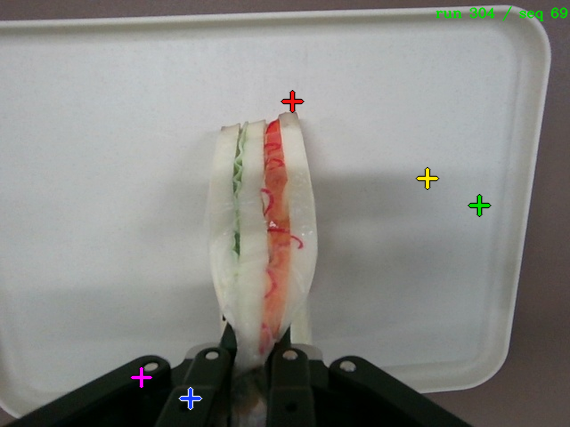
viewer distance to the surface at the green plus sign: 9.4 in
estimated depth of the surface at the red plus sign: 8.4 in
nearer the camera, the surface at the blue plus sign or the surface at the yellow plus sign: The surface at the blue plus sign
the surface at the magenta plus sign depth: 4.1 in
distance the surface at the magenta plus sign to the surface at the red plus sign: 6.7 in
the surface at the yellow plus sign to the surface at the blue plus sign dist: 7.9 in
